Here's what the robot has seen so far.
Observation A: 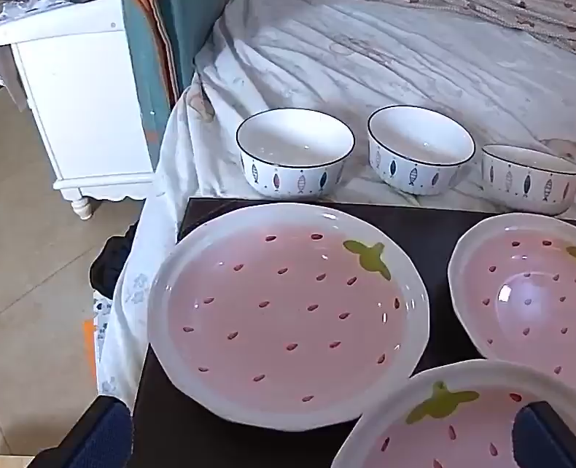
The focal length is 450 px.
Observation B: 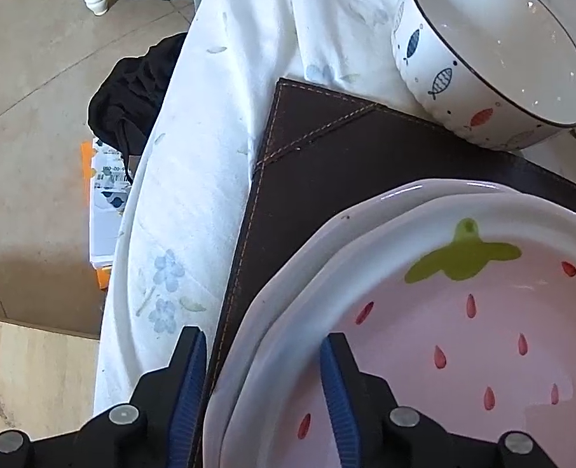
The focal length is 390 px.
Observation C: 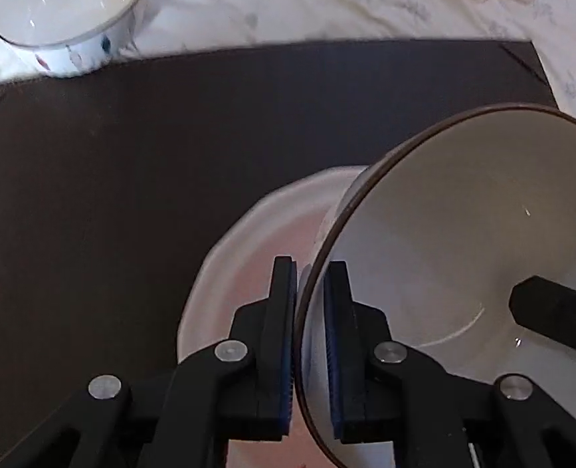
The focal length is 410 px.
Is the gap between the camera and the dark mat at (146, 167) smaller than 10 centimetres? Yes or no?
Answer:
No
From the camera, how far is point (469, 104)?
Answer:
Approx. 28.2 centimetres
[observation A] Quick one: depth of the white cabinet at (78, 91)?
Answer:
Approx. 82.3 centimetres
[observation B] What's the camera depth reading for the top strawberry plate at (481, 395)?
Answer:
Approx. 13.7 centimetres
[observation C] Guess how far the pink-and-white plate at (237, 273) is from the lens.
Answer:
Approx. 19.8 centimetres
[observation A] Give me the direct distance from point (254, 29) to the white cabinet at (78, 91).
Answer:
Approx. 37.9 centimetres
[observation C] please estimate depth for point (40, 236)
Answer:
Approx. 21.8 centimetres
